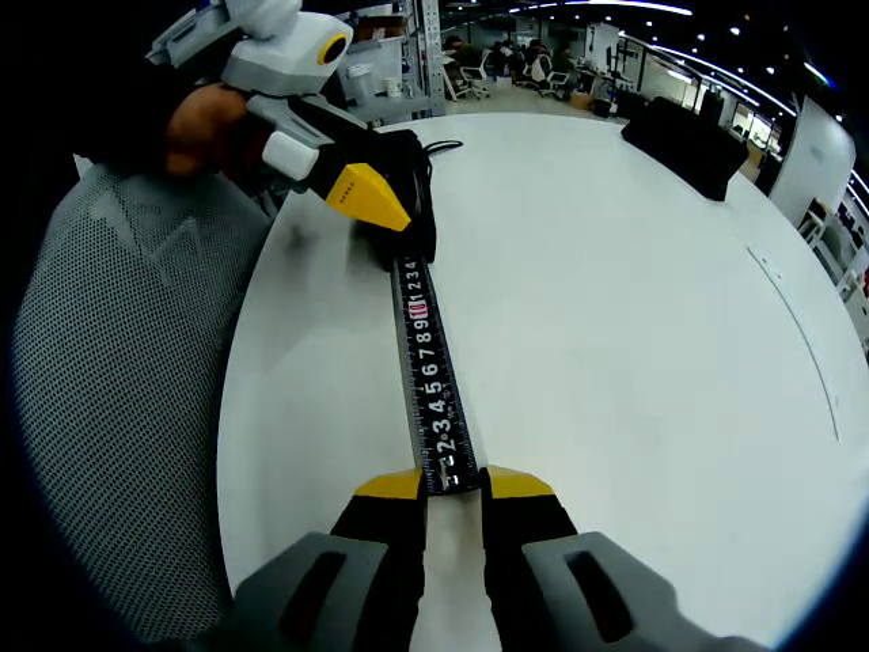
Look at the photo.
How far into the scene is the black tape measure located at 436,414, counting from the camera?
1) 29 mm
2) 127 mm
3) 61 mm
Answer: 2
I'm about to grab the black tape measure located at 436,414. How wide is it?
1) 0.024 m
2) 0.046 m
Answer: 1
